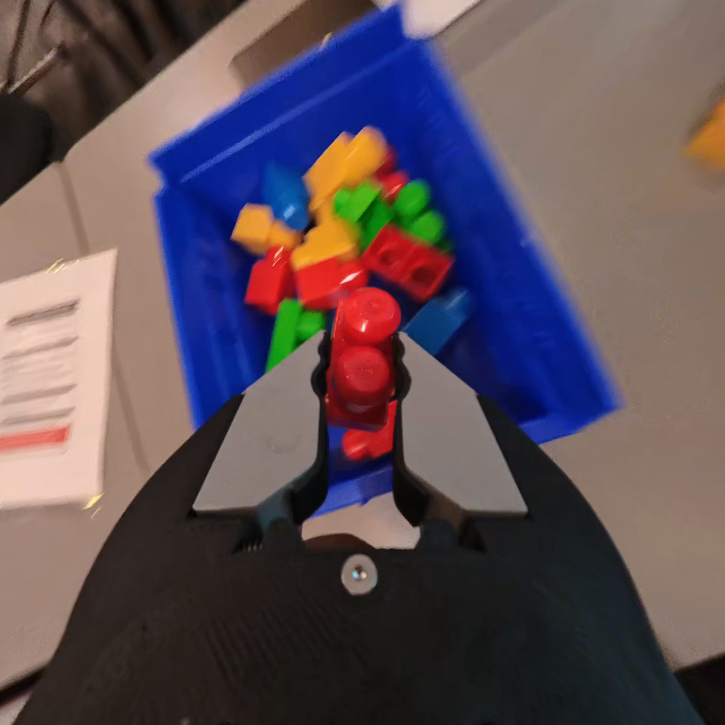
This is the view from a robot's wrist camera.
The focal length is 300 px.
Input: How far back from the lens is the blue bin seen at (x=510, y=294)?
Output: 19.1 cm
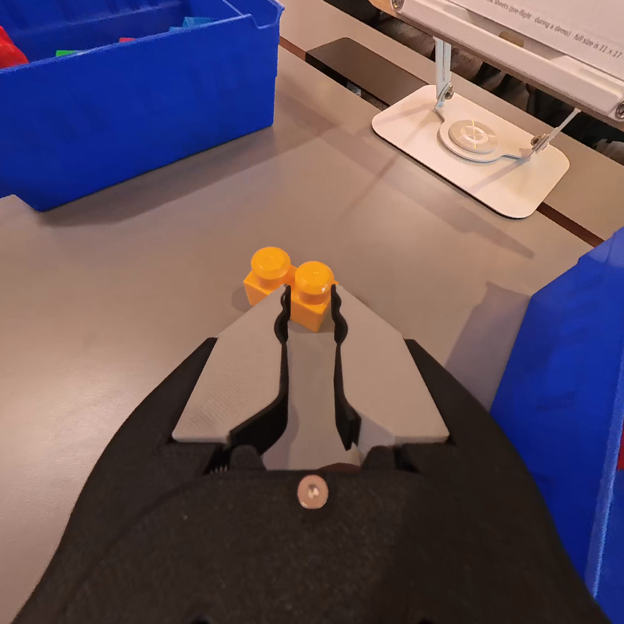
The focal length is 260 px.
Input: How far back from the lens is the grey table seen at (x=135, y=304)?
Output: 21.7 cm
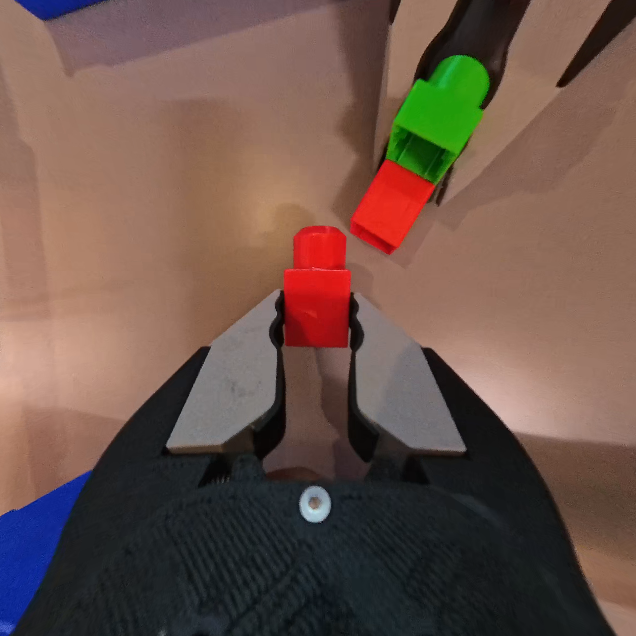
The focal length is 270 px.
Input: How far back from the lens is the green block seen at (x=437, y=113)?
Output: 11.0 cm
